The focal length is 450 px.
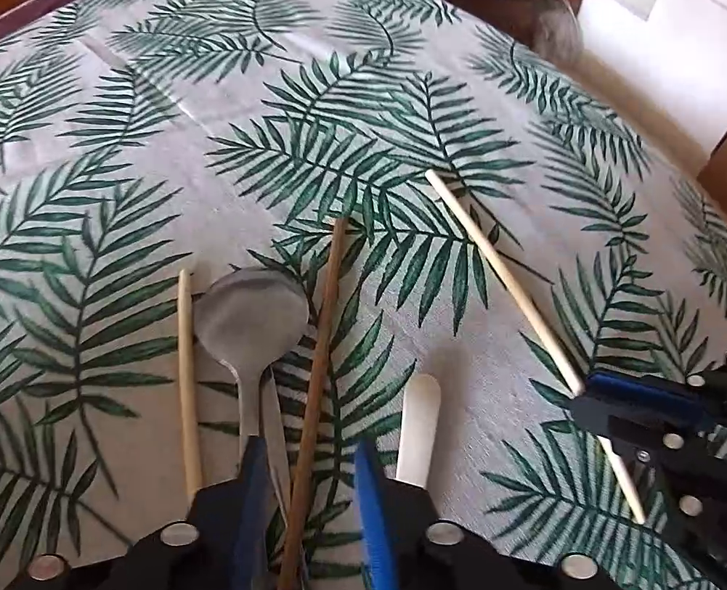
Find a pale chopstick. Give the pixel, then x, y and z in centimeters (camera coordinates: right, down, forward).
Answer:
[189, 395], at (-6.2, 3.6, 14.8)

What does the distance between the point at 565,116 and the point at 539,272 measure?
16.1cm

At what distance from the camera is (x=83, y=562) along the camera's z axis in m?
0.111

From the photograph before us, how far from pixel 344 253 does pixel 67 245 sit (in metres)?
0.130

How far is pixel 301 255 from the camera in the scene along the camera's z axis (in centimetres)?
18.9

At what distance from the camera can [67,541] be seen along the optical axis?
114 millimetres

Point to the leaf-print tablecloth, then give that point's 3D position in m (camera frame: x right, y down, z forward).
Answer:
(94,134), at (-0.155, -0.100, 0.218)

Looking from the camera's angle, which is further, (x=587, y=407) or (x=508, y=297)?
(x=508, y=297)

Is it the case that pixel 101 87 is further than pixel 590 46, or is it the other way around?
pixel 590 46

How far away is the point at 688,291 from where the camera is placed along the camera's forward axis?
218mm

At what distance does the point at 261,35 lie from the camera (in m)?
0.292

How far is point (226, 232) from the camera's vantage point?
0.190 metres

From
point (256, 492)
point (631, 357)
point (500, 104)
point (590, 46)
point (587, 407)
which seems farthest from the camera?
point (590, 46)

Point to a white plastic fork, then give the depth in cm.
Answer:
(415, 425), 15.4 cm

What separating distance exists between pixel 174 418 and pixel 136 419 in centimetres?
1.5

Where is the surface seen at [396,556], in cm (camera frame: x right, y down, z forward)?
(0.7, 4.9, 7.4)

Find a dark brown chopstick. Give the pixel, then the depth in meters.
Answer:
(313, 395), 0.155 meters

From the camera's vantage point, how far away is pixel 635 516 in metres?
0.147

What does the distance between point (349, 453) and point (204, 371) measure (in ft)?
0.201

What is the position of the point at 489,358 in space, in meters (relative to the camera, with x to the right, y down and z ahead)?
(0.052, 0.025, 0.176)

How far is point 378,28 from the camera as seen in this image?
0.317m
